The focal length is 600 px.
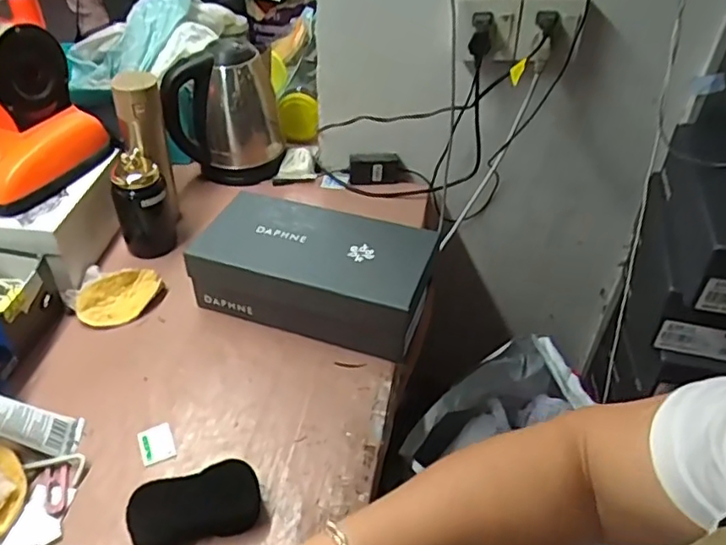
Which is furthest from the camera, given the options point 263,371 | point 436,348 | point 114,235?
point 436,348

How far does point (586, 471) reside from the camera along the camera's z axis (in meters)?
0.373

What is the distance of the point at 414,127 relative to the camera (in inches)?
37.16

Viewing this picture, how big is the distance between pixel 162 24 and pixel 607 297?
3.149ft

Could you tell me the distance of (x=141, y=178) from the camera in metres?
0.816

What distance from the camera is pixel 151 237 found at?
0.878 meters

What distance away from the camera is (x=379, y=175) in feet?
3.381

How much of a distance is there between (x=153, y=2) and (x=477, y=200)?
661 millimetres

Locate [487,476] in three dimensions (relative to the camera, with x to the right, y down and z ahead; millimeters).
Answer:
(75, 124, 369)

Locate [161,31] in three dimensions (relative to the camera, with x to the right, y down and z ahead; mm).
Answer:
(-347, -413, 1002)

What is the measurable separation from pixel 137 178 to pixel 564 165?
0.732m

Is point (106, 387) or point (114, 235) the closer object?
point (106, 387)

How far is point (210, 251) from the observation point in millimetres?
732

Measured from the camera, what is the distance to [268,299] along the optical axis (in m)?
0.748

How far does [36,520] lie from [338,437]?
31.6cm

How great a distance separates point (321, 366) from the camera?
2.418 feet

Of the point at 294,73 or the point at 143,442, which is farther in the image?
the point at 294,73

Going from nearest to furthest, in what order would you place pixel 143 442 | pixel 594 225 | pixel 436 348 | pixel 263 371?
pixel 143 442 < pixel 263 371 < pixel 594 225 < pixel 436 348

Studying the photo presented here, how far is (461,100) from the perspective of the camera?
0.980 m

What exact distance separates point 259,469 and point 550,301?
0.762 m

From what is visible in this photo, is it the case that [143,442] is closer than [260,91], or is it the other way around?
[143,442]

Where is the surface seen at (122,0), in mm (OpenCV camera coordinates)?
(-529, -597, 1277)

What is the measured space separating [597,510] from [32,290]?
25.83 inches
